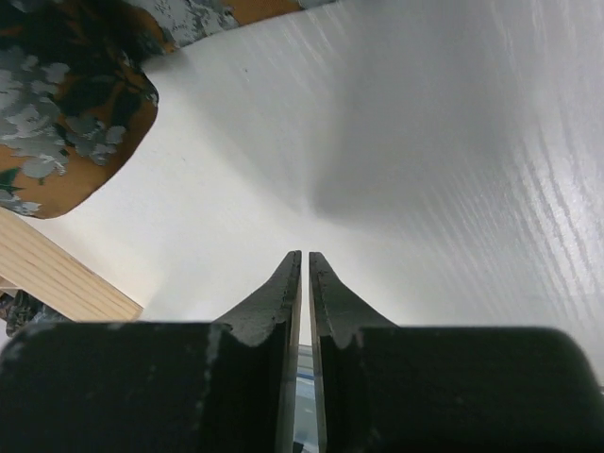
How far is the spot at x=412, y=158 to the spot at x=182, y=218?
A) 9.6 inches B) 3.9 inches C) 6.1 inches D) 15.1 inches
C) 6.1 inches
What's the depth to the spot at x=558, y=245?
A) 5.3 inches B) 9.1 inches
A) 5.3 inches
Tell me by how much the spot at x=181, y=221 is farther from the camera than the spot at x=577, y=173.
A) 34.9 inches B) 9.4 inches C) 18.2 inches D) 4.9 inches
D) 4.9 inches
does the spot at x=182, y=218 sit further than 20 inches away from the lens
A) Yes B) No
B) No
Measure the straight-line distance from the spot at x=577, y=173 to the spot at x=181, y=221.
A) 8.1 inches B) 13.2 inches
A) 8.1 inches
